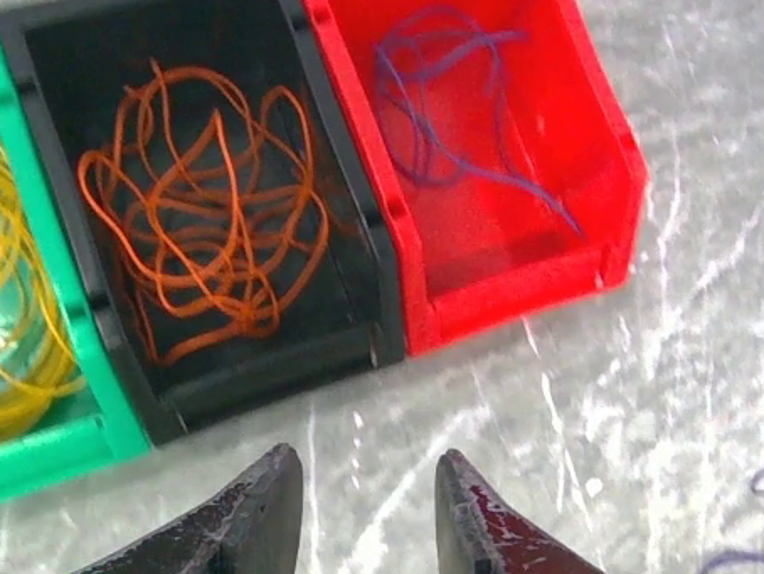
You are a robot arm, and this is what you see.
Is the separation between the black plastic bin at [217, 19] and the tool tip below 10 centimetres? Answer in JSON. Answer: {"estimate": false}
